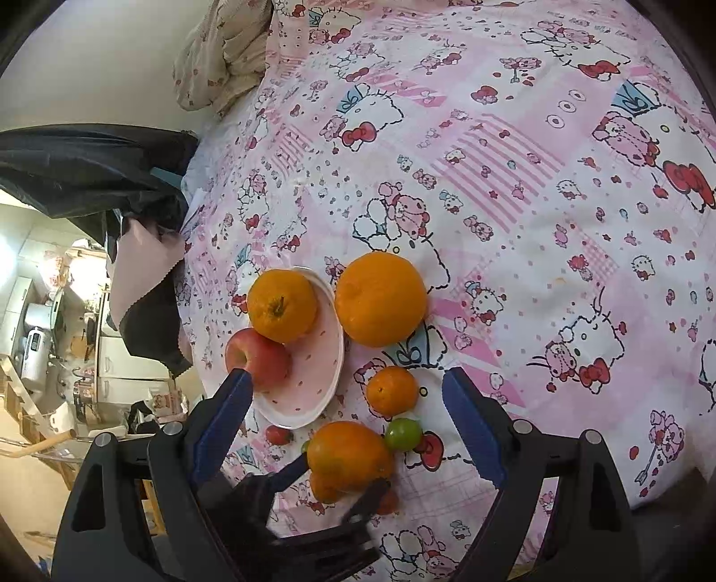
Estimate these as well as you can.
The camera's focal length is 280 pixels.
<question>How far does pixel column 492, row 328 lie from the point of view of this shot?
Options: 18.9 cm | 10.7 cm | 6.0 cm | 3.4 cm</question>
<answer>18.9 cm</answer>
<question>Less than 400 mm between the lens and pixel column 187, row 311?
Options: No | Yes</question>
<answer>No</answer>
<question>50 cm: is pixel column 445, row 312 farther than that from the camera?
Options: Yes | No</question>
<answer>No</answer>
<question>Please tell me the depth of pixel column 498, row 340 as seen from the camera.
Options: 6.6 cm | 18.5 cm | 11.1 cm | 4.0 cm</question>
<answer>18.5 cm</answer>
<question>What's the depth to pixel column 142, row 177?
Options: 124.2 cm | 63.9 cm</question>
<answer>63.9 cm</answer>
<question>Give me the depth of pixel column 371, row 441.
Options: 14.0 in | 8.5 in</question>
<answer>8.5 in</answer>
